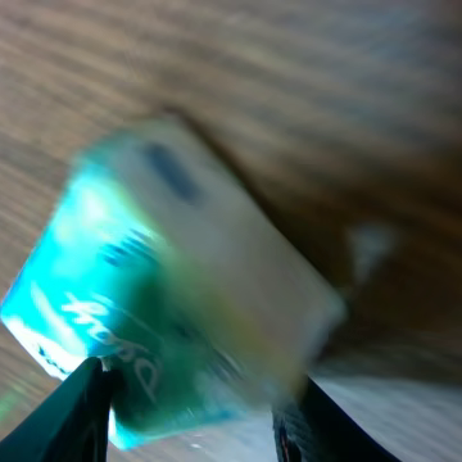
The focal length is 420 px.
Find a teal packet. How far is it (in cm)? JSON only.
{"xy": [167, 286], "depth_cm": 7.5}
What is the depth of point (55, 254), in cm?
8.6
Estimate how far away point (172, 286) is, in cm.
7.5
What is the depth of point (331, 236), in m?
0.077
